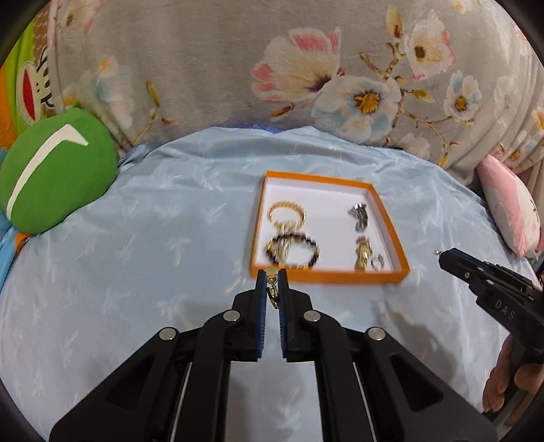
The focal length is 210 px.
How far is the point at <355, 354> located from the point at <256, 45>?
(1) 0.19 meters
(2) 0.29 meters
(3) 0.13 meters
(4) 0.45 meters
4
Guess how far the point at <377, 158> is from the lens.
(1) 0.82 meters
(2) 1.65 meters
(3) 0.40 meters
3
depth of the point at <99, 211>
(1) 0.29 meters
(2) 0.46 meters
1
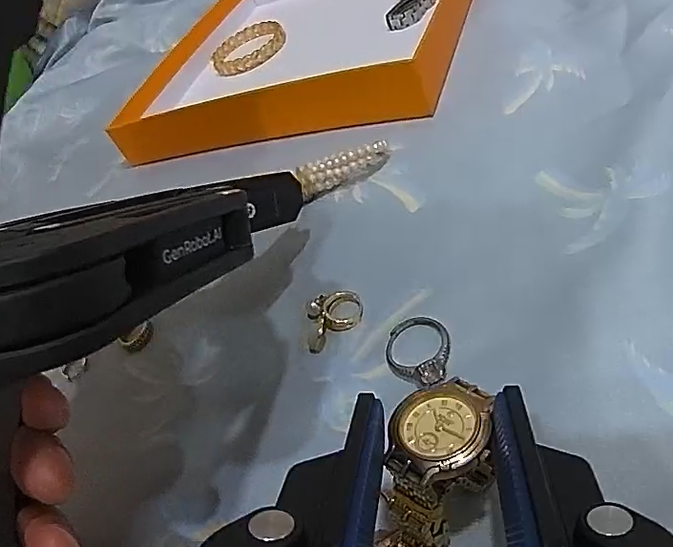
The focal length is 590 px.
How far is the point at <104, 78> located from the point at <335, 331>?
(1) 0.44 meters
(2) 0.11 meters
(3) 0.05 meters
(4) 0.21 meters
1
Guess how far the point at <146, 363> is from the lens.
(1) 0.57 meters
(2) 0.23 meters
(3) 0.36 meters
2
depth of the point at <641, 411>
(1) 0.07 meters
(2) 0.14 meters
2
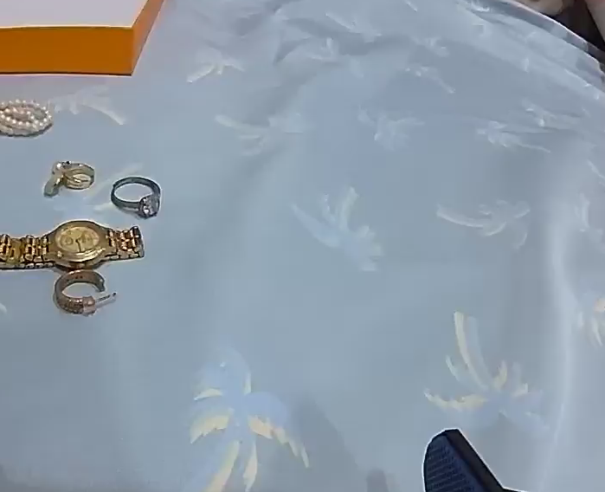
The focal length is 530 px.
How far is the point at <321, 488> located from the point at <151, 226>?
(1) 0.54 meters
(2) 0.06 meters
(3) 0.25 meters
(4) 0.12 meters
4
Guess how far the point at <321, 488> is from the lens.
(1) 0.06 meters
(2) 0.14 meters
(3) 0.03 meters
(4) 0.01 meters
2
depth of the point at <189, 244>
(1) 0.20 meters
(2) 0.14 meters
1
